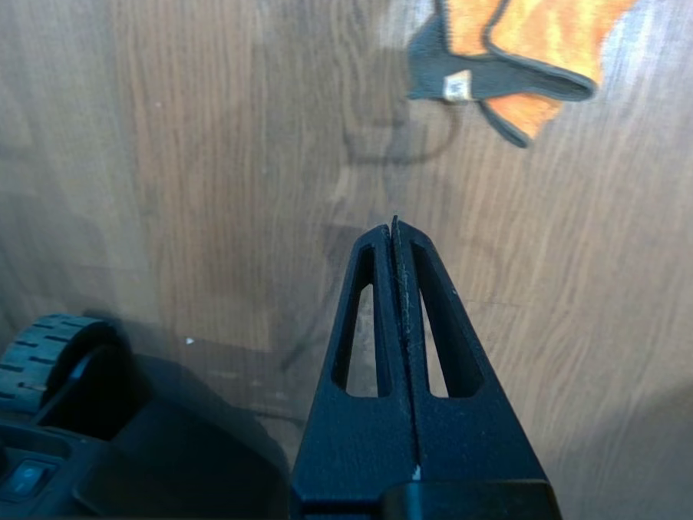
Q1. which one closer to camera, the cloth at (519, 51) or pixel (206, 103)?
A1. Going with the cloth at (519, 51).

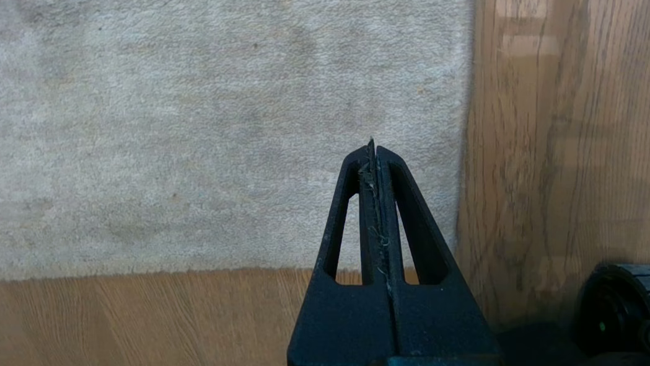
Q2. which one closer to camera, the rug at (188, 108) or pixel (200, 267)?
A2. Going with the rug at (188, 108).

